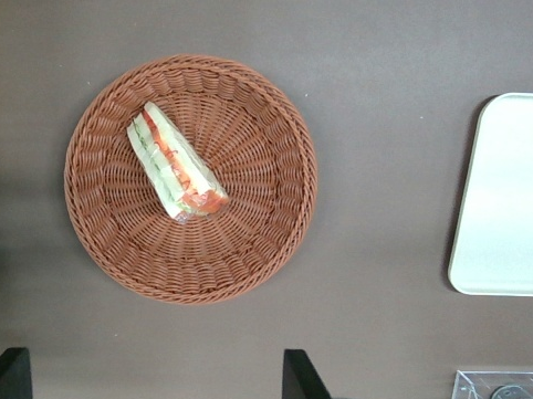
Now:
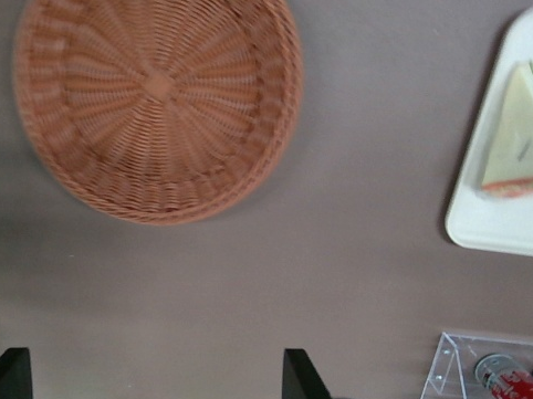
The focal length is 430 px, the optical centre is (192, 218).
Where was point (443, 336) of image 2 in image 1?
[459, 373]
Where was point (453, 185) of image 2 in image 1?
[452, 242]
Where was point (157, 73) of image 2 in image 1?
hidden
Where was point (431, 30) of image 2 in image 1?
[418, 116]
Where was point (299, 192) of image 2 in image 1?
[318, 260]
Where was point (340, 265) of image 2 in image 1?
[360, 320]
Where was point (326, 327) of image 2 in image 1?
[353, 377]
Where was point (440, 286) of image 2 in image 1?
[450, 330]
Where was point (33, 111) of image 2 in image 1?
[81, 214]
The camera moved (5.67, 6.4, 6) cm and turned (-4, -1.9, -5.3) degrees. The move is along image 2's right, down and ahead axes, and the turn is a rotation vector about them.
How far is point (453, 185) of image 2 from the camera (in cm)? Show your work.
In image 1: (452, 242)
Lens distortion: small
Without the rotation = (452, 242) rotated by (4, 1.9, 5.3) degrees = (469, 237)
Parallax in y = 237 - 185 = 52 px
Pixels from centre = 237 - 218 = 19 px
Depth = (focal length × move down - pixels from centre × move ahead) / parallax = (430 × 6.4 - 19 × 6) / 52 = (2752 - 114) / 52 = 2638 / 52 = 50.7 cm
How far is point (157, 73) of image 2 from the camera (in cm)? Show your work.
In image 1: hidden, so can't triangulate
Estimated depth ≈ 46.9 cm
